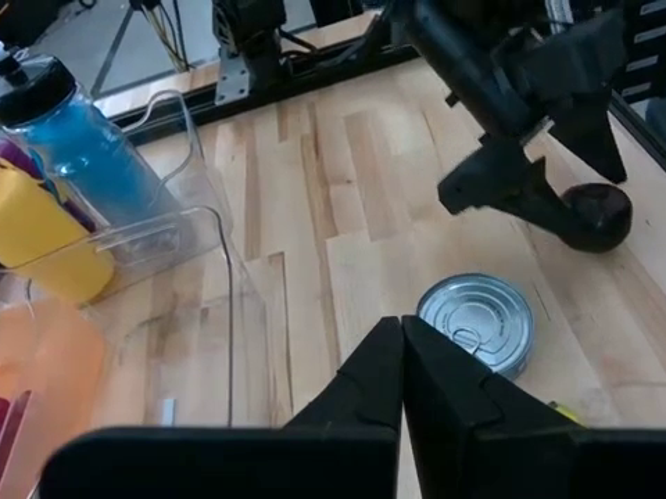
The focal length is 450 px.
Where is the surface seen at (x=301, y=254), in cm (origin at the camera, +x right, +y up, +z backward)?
(-3.0, -0.5, -44.8)

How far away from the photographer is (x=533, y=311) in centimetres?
34.2

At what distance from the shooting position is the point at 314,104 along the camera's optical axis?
608mm

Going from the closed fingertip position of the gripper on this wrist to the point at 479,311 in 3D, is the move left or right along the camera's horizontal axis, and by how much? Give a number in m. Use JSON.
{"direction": "right", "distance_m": 0.091}

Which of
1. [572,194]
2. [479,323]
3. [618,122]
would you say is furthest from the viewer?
[618,122]

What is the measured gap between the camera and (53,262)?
0.43 m

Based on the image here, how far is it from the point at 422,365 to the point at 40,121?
1.292 feet

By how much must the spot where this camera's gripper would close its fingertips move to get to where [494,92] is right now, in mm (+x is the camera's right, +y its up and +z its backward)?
(97, 131, -200)

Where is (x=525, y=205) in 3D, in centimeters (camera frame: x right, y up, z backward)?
(13.9, 3.2, -31.7)

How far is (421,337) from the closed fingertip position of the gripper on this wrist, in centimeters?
1.9

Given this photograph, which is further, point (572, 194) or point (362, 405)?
point (572, 194)

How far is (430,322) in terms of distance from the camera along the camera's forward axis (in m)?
0.33

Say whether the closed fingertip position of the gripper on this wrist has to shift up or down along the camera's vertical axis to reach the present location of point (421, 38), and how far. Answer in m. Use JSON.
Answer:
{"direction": "up", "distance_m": 0.173}

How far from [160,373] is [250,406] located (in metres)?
0.10

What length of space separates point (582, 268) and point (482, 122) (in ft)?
0.47

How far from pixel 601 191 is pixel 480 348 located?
157 millimetres

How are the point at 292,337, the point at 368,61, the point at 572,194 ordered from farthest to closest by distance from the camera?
the point at 368,61 → the point at 292,337 → the point at 572,194

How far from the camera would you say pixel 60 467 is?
1.45 inches

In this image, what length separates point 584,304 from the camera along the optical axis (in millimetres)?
332

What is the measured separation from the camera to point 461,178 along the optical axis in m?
0.29

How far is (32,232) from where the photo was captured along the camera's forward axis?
0.42 m

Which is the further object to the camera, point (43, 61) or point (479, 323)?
point (43, 61)

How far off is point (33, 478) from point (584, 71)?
460 mm

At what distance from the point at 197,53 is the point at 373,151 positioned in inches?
104.42

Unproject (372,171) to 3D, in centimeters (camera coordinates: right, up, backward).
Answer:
(4.4, 8.6, -49.5)

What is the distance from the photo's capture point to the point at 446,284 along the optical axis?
34.4cm

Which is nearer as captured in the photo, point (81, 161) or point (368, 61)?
point (81, 161)
